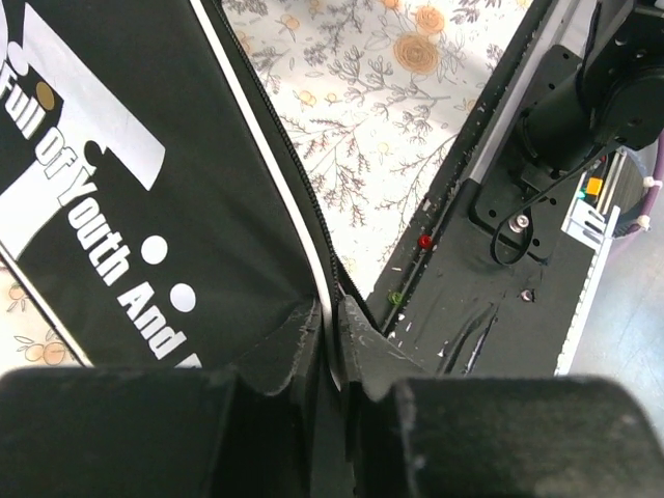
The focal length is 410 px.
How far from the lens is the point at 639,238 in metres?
0.337

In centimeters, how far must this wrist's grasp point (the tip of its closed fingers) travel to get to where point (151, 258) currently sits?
8.5

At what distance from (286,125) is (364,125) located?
2.34 inches

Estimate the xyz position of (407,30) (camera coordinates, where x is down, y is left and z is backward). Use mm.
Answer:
(-188, -62, -340)

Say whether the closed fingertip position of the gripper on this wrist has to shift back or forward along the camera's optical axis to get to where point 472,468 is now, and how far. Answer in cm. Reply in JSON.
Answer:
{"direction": "back", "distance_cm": 11.9}

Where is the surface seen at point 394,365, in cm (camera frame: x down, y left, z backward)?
(2.4, -1.3, -8.4)

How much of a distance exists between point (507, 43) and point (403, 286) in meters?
0.251

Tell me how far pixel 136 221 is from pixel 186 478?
0.166 metres

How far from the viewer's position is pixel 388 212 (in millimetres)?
293

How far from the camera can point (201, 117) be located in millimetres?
168

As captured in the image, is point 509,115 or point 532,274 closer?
point 532,274

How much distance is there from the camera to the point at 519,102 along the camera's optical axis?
34.1 cm

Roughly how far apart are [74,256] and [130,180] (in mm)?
46

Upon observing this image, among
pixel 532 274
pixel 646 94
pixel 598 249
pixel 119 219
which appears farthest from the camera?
pixel 598 249

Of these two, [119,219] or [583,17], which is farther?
[583,17]

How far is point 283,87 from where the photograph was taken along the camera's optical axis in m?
0.301

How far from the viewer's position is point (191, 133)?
17.1cm

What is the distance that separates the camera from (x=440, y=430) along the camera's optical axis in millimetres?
36

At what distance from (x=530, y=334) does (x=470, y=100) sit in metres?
0.194

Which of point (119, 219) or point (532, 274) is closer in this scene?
point (119, 219)

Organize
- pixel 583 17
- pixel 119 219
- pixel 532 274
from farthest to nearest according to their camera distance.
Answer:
1. pixel 583 17
2. pixel 532 274
3. pixel 119 219

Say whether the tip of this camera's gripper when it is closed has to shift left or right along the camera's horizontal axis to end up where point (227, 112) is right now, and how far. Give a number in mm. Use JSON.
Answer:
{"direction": "left", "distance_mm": 41}

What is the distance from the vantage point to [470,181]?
313 millimetres

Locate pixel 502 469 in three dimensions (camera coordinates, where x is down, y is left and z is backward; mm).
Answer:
(16, -12, -30)

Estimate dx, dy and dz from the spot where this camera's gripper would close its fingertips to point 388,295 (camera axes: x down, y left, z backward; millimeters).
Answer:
(10, -40, -134)

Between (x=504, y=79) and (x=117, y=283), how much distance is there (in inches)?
13.51

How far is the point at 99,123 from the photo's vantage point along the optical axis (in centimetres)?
17.9
